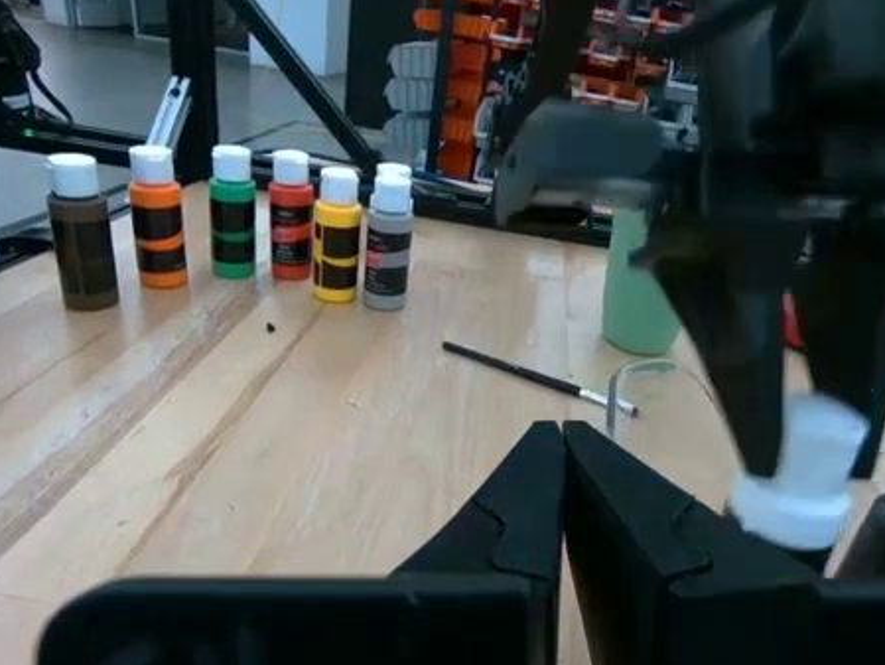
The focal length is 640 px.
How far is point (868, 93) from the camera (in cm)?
15.6
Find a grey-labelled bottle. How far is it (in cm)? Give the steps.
Position in the image: (389, 218)
Edges: (385, 309), (392, 175)
Span in the image = √((392 − 385)² + (309 − 175)²) = 134 px
Real span ≈ 10.2 cm
Distance from the camera = focal length × real span / span in the image = 640 × 10.2 / 134 = 48.7 cm
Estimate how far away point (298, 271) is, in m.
0.522
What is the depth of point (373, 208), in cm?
47.8
